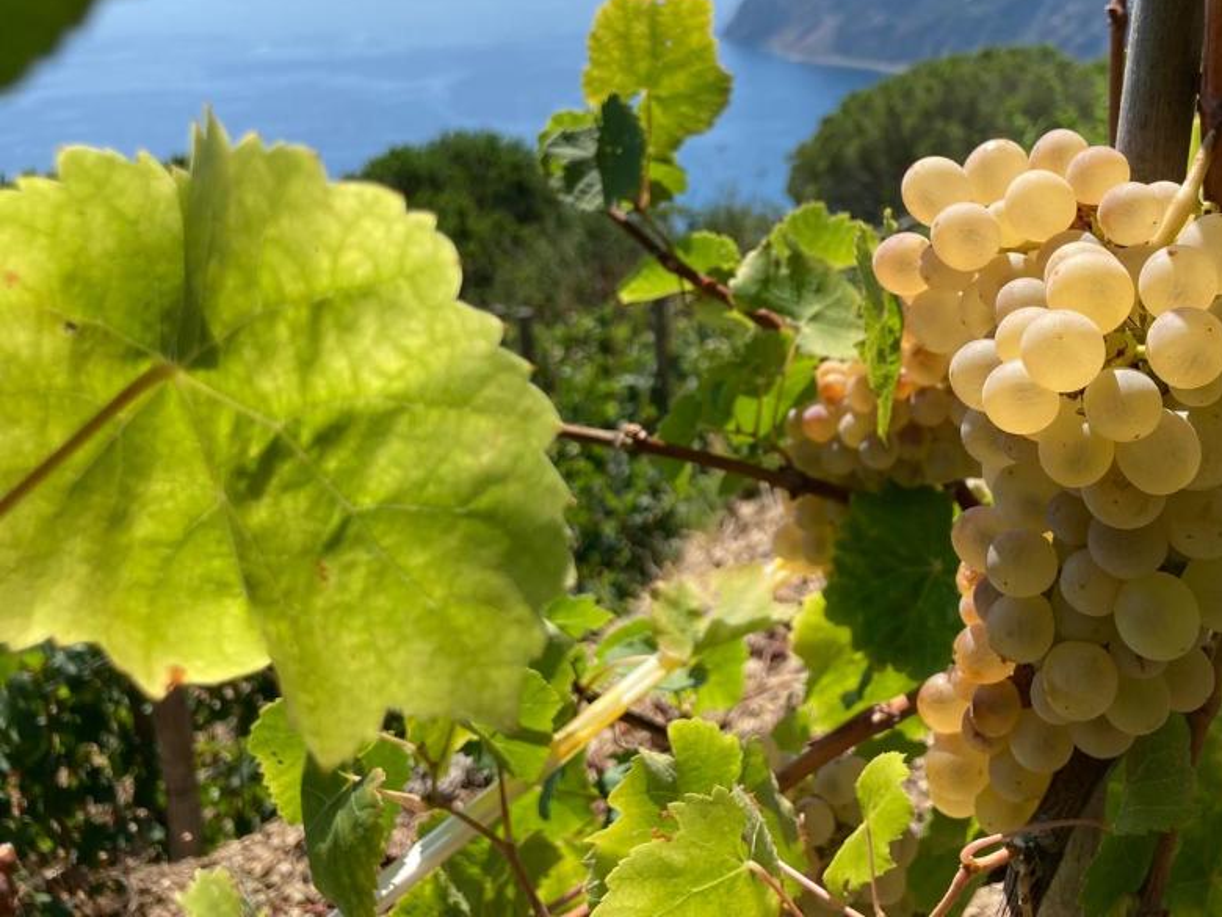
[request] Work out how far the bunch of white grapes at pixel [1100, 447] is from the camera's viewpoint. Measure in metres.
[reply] 0.53 metres
